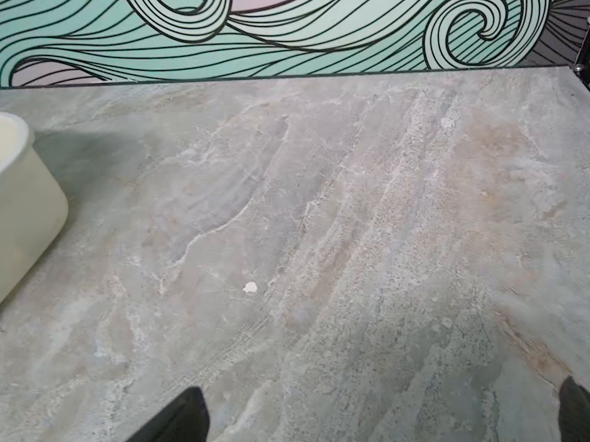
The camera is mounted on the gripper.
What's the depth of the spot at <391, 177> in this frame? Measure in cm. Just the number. 28.5
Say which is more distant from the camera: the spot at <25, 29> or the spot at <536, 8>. spot at <25, 29>
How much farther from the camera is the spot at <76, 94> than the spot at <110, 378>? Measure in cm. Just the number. 21.7
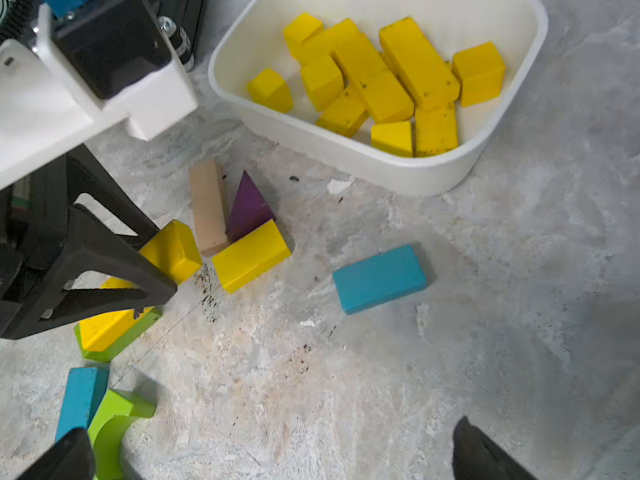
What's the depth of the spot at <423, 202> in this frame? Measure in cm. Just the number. 31.8
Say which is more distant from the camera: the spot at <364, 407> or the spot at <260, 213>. spot at <260, 213>
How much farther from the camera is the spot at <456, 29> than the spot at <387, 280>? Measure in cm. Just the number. 5.8
